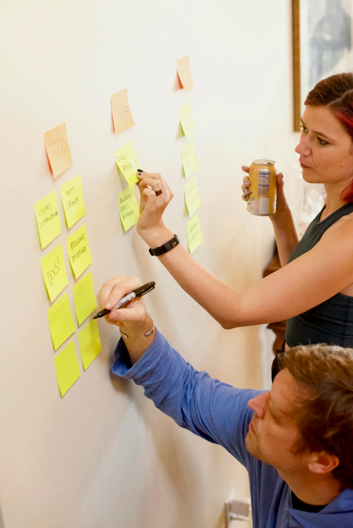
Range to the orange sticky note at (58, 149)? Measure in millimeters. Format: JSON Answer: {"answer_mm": 1242}
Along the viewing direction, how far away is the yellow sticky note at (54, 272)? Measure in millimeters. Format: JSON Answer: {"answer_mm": 1273}
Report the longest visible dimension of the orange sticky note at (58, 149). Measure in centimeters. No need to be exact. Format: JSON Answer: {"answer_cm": 8}
